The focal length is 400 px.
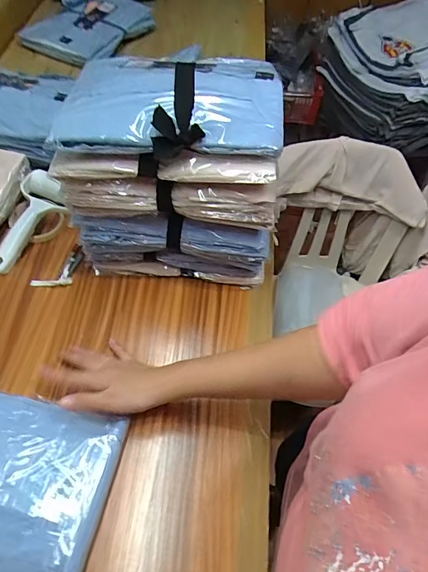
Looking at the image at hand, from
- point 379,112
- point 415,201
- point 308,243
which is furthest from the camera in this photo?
point 379,112

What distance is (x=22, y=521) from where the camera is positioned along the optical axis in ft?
1.30

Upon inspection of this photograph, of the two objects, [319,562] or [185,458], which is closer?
[319,562]

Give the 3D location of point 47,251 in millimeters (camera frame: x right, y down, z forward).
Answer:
(-255, -52, 617)

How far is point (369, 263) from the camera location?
1218mm

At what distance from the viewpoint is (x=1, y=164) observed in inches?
24.90

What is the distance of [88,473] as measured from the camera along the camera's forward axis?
1.404 feet

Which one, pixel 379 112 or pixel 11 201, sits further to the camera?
pixel 379 112

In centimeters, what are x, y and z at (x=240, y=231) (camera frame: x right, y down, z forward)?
(3.5, -7.1, 52.2)

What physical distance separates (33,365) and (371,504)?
1.658ft

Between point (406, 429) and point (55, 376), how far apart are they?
385 millimetres

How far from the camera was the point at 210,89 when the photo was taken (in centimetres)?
45.9

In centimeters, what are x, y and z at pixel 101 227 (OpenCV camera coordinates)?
(-14.5, -7.5, 52.0)

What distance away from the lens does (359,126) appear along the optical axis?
1.63m

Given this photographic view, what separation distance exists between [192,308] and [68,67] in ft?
2.18

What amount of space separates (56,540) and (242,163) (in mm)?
429

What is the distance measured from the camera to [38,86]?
69.3 cm

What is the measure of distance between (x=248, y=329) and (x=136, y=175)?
28.7cm

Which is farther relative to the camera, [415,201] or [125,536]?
[415,201]

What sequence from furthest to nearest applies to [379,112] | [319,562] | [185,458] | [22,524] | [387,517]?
1. [379,112]
2. [185,458]
3. [22,524]
4. [319,562]
5. [387,517]

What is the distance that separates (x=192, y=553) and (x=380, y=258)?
985mm

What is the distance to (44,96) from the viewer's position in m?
0.67

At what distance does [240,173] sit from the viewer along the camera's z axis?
17.42 inches
